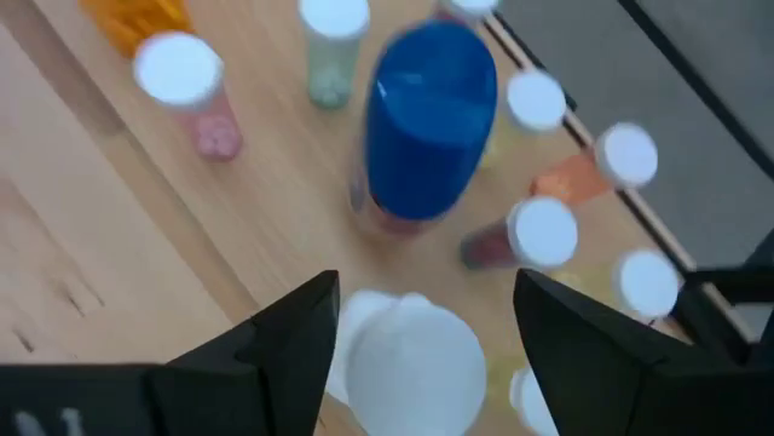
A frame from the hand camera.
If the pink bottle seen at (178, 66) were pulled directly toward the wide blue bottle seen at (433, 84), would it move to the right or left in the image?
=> Right
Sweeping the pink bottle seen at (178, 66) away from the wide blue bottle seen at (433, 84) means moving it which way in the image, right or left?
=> Left
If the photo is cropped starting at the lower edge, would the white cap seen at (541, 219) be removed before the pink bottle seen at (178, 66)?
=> Yes
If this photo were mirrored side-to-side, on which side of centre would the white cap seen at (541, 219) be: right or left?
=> Left
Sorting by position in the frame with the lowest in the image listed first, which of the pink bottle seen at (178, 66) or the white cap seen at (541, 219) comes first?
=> The white cap
